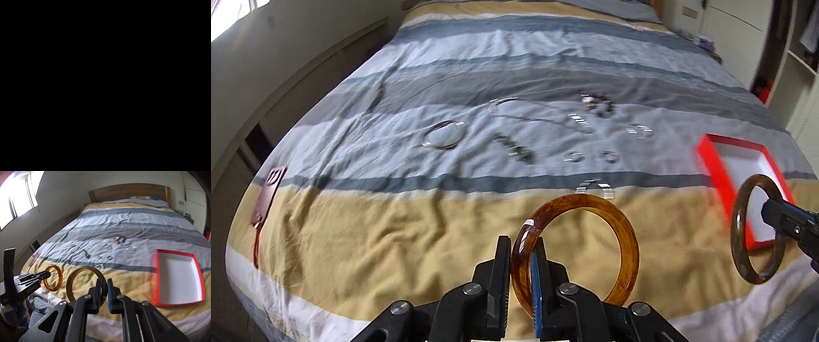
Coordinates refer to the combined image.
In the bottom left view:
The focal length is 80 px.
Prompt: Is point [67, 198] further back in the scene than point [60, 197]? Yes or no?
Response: yes

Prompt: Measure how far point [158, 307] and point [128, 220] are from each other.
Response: Somewhere around 646mm.

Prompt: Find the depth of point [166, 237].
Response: The camera is 346mm from point [166, 237].

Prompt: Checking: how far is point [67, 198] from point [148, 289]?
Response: I'd say 2224mm.

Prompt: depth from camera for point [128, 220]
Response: Somewhere near 604mm.

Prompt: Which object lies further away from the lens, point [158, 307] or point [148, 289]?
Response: My answer is point [148, 289].

